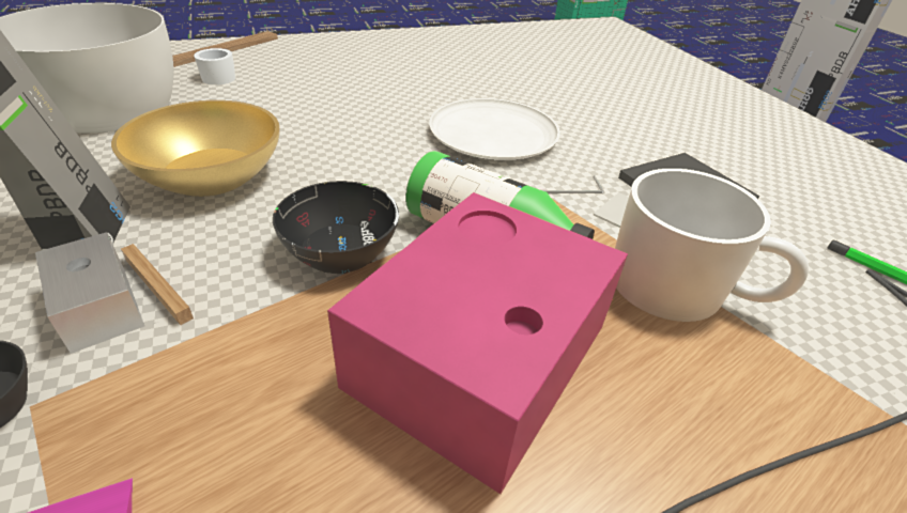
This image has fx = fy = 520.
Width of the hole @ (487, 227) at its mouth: 3.7 cm
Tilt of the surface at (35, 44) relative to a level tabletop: 85 degrees
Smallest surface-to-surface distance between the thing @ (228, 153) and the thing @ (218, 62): 14.9 cm
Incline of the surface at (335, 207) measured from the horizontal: 60 degrees
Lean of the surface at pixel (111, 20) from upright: 2 degrees
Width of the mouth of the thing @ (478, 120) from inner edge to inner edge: 13.6 cm
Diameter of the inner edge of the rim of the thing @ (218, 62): 3.3 cm
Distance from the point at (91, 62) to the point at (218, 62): 16.1 cm
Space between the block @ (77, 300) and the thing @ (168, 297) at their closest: 0.4 cm
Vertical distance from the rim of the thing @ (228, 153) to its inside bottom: 3.7 cm
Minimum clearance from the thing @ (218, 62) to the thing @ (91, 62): 3.4 cm
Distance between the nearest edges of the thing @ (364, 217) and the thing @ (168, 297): 7.2 cm
